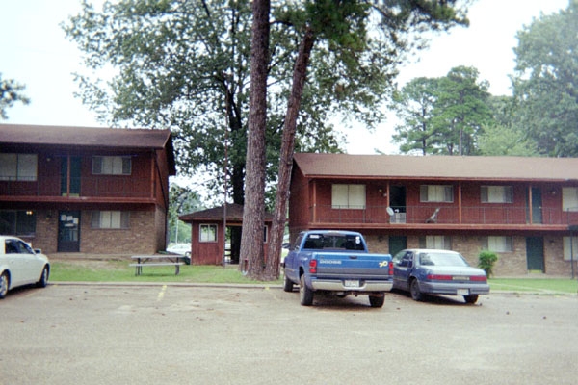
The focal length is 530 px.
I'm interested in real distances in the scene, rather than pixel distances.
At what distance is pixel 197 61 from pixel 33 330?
26778 millimetres

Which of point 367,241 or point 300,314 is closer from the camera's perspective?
point 300,314

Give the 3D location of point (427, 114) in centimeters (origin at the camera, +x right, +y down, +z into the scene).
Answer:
(1465, -832, 5594)

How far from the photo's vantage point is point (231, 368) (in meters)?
6.48

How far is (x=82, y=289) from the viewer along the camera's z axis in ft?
50.1

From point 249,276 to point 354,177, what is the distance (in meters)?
12.0

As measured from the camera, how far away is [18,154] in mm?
27859

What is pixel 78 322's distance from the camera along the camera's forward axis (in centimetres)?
958

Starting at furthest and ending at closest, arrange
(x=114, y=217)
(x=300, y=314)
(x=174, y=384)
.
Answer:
(x=114, y=217), (x=300, y=314), (x=174, y=384)

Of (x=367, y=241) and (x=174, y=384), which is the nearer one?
(x=174, y=384)

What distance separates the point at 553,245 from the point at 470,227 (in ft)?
19.3

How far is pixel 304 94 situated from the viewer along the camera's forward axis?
32750mm

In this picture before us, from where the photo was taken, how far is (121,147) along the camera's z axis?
2711 centimetres

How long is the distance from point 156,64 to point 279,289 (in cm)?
2076

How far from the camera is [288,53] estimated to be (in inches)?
1312

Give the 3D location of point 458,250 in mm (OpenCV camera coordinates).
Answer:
(9893, 3410, 30891)

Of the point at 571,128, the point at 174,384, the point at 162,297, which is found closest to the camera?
the point at 174,384

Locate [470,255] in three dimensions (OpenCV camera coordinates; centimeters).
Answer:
(1064, 370, 3094)

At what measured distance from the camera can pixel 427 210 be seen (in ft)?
101

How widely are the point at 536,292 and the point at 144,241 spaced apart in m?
19.1

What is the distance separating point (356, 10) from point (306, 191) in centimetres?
1521

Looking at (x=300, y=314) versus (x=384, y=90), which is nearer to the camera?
(x=300, y=314)

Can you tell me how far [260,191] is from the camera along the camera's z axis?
19.3 metres
